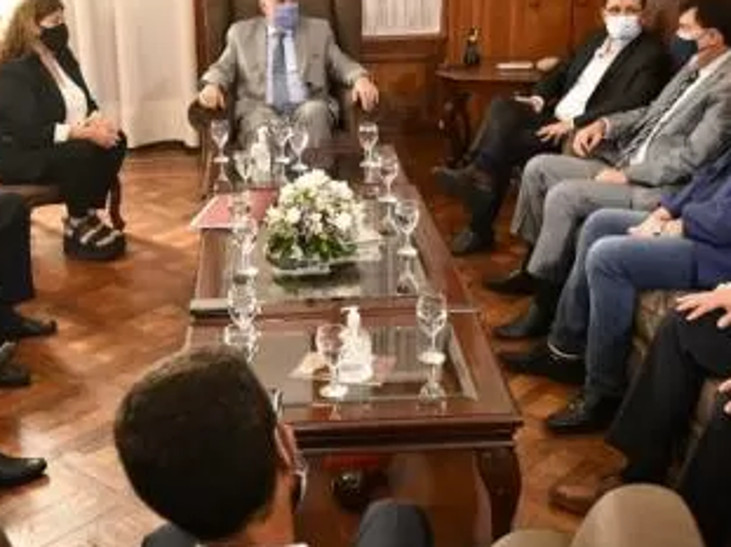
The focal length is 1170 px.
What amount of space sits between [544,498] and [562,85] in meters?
2.14

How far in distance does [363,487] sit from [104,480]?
0.73 meters

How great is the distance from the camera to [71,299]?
13.4ft

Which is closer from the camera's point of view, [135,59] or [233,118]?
[233,118]

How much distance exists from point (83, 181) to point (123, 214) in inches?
30.6

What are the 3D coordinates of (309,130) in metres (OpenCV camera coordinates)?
(-0.22, -0.55, 4.47)

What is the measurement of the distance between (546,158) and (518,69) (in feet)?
4.36

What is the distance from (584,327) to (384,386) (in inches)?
41.4

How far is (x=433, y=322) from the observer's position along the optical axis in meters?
2.50

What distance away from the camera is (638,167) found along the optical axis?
365 centimetres

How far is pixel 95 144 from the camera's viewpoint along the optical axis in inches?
167

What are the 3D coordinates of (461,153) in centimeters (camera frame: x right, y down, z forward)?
(44, -55, 546)

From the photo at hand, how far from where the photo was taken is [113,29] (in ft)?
18.6

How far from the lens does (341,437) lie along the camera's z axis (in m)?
2.28

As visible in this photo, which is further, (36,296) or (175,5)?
(175,5)

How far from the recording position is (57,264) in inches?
175

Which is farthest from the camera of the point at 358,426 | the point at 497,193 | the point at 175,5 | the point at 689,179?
the point at 175,5

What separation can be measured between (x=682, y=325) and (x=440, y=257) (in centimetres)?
74

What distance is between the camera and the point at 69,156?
4.16m

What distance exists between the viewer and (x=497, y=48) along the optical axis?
594 centimetres

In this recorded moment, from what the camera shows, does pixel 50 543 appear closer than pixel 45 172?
Yes

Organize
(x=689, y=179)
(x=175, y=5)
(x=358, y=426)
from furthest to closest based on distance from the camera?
(x=175, y=5) > (x=689, y=179) > (x=358, y=426)

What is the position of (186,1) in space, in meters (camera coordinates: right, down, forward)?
(-0.87, -1.32, 5.63)
